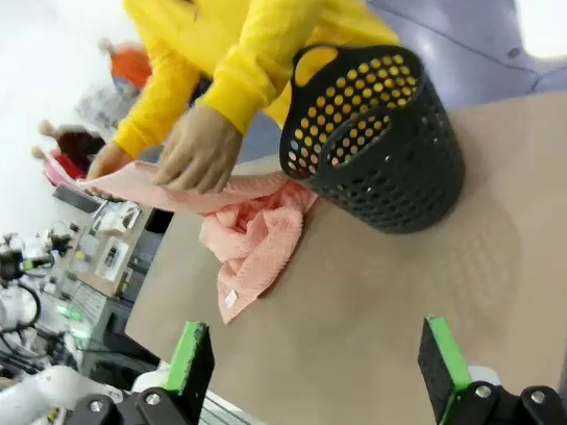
Question: Give me the depth of the spot at (x=80, y=273).
Answer: about 2.31 m

Question: Give me the depth of the spot at (x=387, y=17).
Answer: about 2.72 m

Question: Give me the depth of the spot at (x=56, y=42).
Answer: about 3.92 m

Question: Give me the depth of the spot at (x=260, y=131).
Answer: about 3.26 m

Question: Give me the depth of the spot at (x=231, y=369).
Answer: about 0.68 m

Question: Give me the depth of the spot at (x=195, y=227).
Answer: about 1.11 m

Question: Distance of the spot at (x=80, y=273) relative to the spot at (x=56, y=42)?
Answer: about 3.44 m

